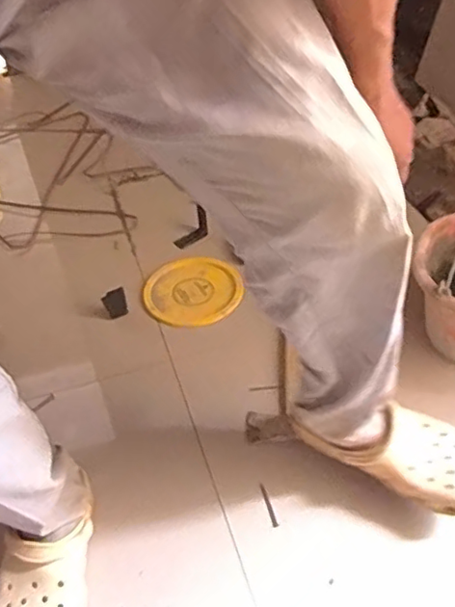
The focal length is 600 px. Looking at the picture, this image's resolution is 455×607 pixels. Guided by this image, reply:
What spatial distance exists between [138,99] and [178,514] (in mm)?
563

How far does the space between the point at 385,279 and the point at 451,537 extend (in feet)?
1.399

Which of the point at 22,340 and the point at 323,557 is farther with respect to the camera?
the point at 22,340

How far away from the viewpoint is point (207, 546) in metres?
0.761

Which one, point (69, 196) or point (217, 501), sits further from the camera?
point (69, 196)

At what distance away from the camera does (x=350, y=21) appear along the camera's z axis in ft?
1.452

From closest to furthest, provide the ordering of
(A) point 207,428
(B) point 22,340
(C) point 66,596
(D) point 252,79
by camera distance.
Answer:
(D) point 252,79 → (C) point 66,596 → (A) point 207,428 → (B) point 22,340

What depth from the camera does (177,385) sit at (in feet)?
3.206

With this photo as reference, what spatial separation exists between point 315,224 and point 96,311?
686 mm

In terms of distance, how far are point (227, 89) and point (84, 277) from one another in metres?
0.802

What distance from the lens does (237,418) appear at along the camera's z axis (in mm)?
912

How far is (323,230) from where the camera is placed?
0.486m

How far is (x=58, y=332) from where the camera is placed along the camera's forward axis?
105.1cm

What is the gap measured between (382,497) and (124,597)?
351mm

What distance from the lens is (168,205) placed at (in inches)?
51.15

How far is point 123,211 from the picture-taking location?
1305 millimetres

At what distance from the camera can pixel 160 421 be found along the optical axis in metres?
0.926

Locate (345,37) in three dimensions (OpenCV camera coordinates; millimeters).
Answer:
(88, -199, 458)

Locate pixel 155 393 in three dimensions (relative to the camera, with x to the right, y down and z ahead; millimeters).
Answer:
(-118, 148, 967)

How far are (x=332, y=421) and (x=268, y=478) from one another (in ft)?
0.500

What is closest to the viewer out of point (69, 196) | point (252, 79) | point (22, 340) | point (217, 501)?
point (252, 79)

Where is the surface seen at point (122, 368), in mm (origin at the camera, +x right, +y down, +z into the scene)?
(-178, 112, 1007)

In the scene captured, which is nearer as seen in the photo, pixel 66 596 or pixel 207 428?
pixel 66 596
